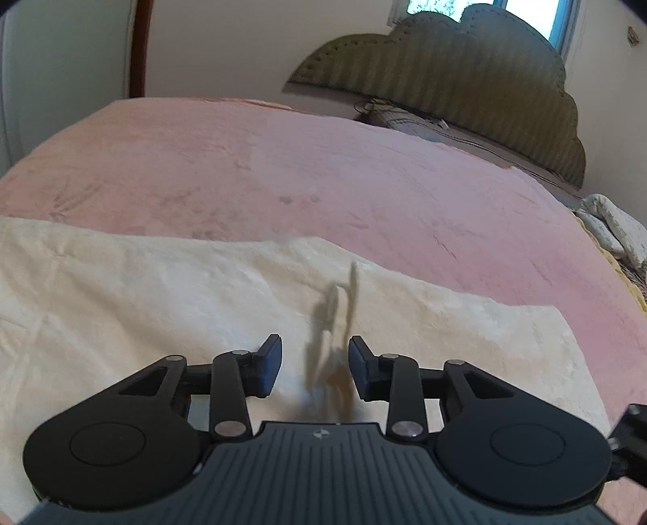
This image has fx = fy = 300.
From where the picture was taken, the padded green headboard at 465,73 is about 1.144 m away.
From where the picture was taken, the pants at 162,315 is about 0.166 m away.
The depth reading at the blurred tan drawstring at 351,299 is 0.190 m.
